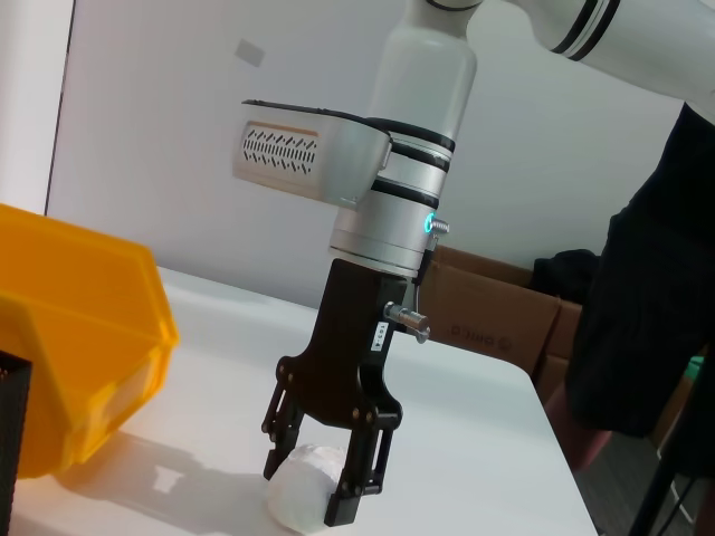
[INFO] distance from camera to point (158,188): 79.6 cm
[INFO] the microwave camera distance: microwave not visible
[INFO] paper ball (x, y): (304,496)
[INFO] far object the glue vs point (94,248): not in this picture
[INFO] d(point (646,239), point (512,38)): 186.5 cm
